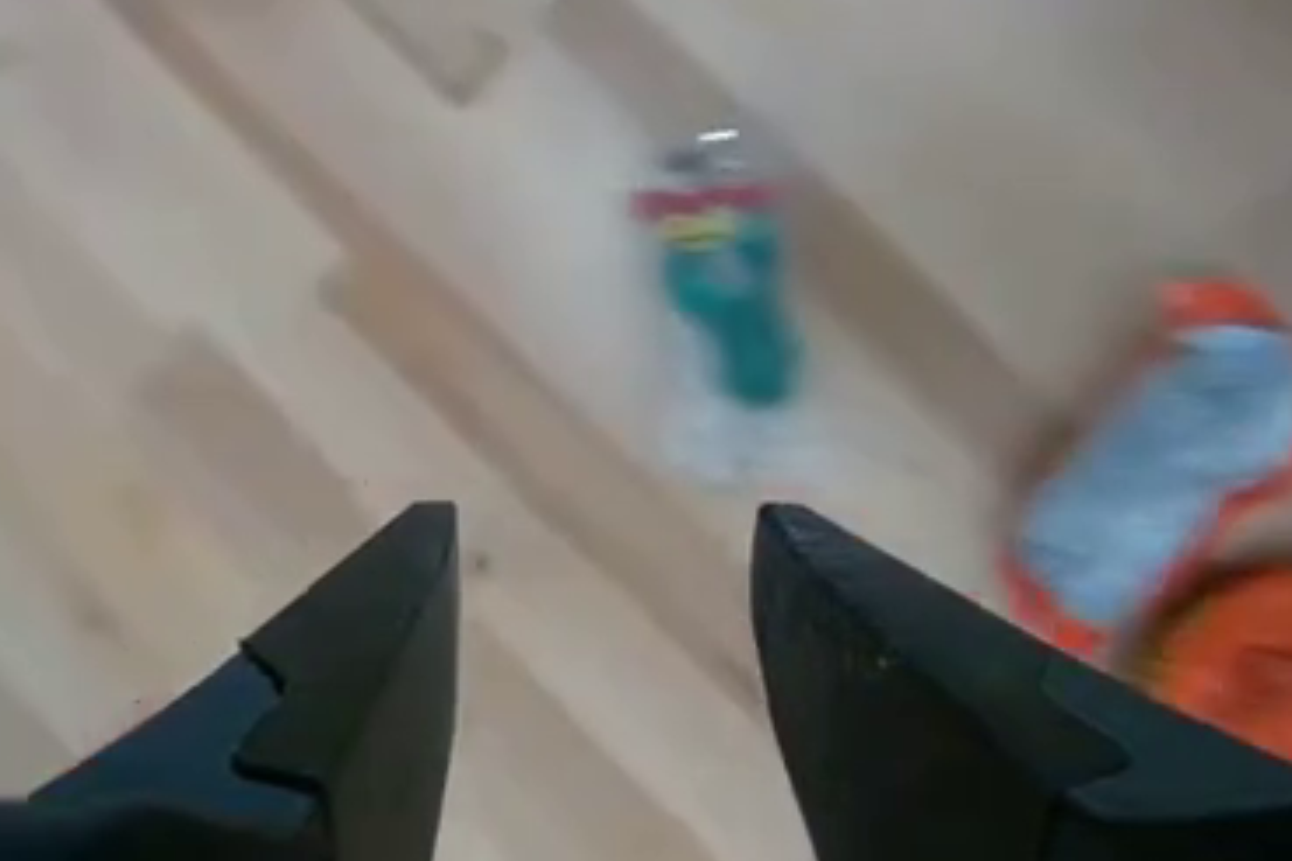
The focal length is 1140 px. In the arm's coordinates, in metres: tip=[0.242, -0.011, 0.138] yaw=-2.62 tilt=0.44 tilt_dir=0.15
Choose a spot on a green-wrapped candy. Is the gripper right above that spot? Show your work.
Green-wrapped candy: pixel (733, 309)
Going straight down, the gripper lands at: (849, 338)
Gap right in the picture ≈ -0.023 m
Gap up in the picture ≈ 0.005 m
Picture right, in the arm's axes = (cos(yaw), sin(yaw)) = (cos(-2.62), sin(-2.62)) = (-0.867, -0.498)
Picture up, in the arm's axes = (-sin(yaw), cos(yaw)) = (0.498, -0.867)
Move = gap right × picture right + gap up × picture up = -0.023 × (-0.867, -0.498) + 0.005 × (0.498, -0.867) = (0.022, 0.007) m
Target = tip + move = (0.242, -0.011) + (0.022, 0.007) = (0.264, -0.004) m
Length of the move = √(0.022² + 0.007²) = 0.023 m
Lined up (within 0.02 m)? 0.023 ≥ 0.02, so no
